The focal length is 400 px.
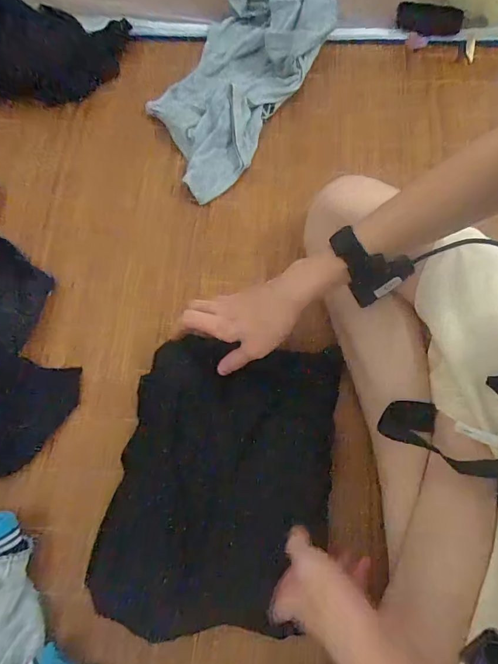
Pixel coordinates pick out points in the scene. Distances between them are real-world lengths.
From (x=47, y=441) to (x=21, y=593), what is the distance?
0.507 ft

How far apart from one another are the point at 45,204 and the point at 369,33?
0.570 metres

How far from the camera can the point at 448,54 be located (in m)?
0.608

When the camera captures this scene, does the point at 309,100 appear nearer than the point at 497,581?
No

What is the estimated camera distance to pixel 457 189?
1.064 ft

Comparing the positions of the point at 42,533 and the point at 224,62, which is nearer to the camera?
the point at 42,533

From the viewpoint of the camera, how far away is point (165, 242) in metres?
0.578

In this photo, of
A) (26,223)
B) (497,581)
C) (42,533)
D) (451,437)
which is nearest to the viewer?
(497,581)

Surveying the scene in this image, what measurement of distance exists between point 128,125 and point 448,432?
0.623 m

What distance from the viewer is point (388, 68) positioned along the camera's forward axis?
2.063 feet

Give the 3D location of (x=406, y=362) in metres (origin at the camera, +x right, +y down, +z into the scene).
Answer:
(0.188, 0.033, 0.448)

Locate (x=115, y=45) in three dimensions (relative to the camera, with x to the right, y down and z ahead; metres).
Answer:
(-0.200, -0.455, 0.655)

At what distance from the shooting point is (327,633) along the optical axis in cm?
27.4

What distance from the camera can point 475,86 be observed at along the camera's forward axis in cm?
61.3

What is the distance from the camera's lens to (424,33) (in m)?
0.606

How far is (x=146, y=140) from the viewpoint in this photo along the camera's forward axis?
624 mm

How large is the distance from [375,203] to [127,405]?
0.379 metres

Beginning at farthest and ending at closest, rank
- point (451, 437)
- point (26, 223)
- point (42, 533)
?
point (26, 223) → point (42, 533) → point (451, 437)

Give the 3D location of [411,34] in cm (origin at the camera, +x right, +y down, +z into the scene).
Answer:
(27.4, -49.6, 61.3)

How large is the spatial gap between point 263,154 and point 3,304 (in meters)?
0.404

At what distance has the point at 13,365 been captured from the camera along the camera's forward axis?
542mm

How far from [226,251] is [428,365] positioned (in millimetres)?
313

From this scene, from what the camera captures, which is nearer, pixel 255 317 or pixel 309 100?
pixel 255 317
